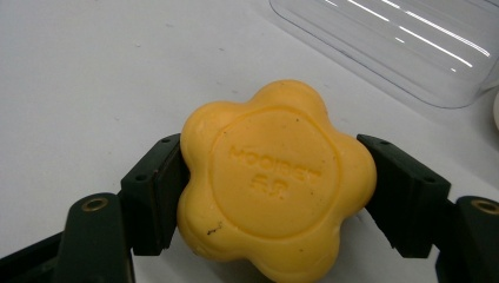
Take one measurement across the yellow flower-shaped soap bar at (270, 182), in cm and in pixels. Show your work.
Real size ≈ 5.2 cm
Edges: (245, 257), (304, 83)
Size in the image = √((304 - 245)² + (257 - 83)²) = 184 px
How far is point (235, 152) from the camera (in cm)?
6.9
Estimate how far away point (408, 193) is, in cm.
6.8
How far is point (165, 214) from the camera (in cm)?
6.9
